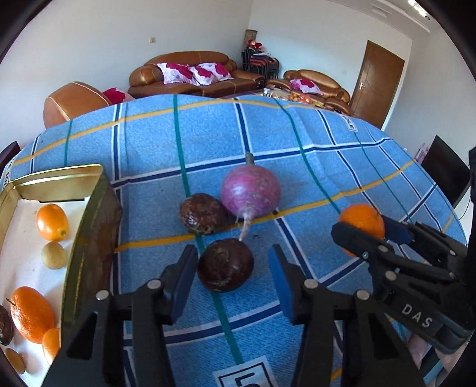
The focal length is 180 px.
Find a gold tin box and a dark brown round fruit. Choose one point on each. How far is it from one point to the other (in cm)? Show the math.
Gold tin box: at (89, 226), depth ≈ 9.4 cm
Dark brown round fruit: at (225, 264), depth ≈ 10.9 cm
Gap across the image ≈ 9.5 cm
Depth gap = 10.9 - 9.4 = 1.5 cm
Total distance = √(gap across the image² + depth gap²) = √(9.5² + 1.5²) = 9.6 cm
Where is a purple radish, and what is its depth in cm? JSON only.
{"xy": [250, 190], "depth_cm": 13.8}
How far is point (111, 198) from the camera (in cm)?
13.3
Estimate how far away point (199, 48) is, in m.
2.16
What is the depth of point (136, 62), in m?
1.60
